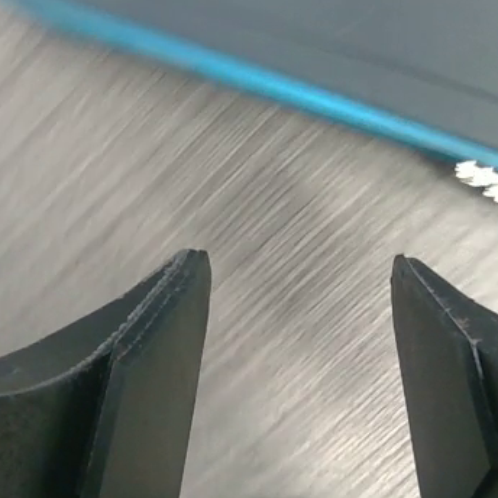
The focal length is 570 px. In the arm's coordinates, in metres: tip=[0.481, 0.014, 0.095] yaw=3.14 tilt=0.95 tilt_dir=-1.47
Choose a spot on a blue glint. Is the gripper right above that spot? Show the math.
Blue glint: pixel (74, 19)
Spot straight below the gripper: (328, 255)
Offset right in the picture ~ -0.087 m
Offset up in the picture ~ 0.086 m
Picture right, in the arm's axes = (cos(yaw), sin(yaw)) = (cos(3.14), sin(3.14)) = (-1.000, 0.002)
Picture up, in the arm's axes = (-sin(yaw), cos(yaw)) = (-0.002, -1.000)
Move = offset right * picture right + offset up * picture up = -0.087 * (-1.000, 0.002) + 0.086 * (-0.002, -1.000) = (0.087, -0.086) m
Target = tip + move = (0.481, 0.014) + (0.087, -0.086) = (0.568, -0.072) m
Distance to move = sqrt(0.087**2 + (-0.086)**2) = 0.122 m
Lined up (within 0.02 m)? 0.122 >= 0.02, so no
